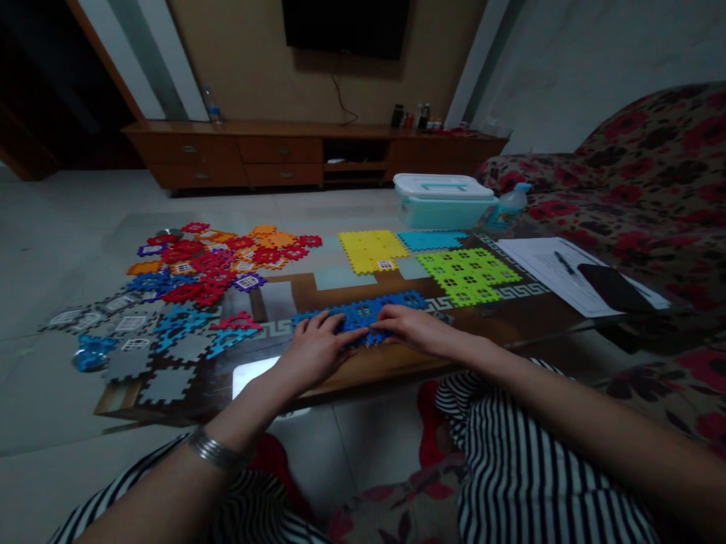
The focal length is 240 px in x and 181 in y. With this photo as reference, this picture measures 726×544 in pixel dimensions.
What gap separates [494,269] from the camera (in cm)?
55.0

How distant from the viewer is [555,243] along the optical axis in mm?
679

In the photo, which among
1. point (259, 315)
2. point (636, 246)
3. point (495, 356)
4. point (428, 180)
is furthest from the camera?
point (636, 246)

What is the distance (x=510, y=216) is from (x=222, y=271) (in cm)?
71.7

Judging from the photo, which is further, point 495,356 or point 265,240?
point 265,240

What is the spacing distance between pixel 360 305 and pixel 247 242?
0.335m

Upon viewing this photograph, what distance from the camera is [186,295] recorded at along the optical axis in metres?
0.392

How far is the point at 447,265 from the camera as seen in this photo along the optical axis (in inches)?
21.61

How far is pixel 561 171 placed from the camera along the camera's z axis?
112.9 centimetres

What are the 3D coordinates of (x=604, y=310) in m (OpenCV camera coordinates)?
(0.478, 0.100, 0.485)

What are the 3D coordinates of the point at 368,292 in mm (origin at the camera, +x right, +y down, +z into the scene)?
(17, 99, 864)

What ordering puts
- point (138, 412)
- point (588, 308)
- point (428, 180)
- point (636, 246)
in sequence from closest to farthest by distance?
point (138, 412)
point (588, 308)
point (428, 180)
point (636, 246)

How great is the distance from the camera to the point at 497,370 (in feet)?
0.869

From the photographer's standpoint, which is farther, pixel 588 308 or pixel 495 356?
pixel 588 308

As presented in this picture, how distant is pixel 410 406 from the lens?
0.658m

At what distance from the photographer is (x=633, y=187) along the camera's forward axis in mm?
1207

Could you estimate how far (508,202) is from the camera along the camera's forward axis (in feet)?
2.015

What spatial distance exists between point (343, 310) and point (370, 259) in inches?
7.28

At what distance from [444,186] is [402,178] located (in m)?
0.123

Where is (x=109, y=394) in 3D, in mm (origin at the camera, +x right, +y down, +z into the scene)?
(-389, 248, 366)

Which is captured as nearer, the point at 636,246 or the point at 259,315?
the point at 259,315

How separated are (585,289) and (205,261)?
81.2 cm

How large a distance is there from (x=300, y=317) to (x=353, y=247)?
26.5 centimetres
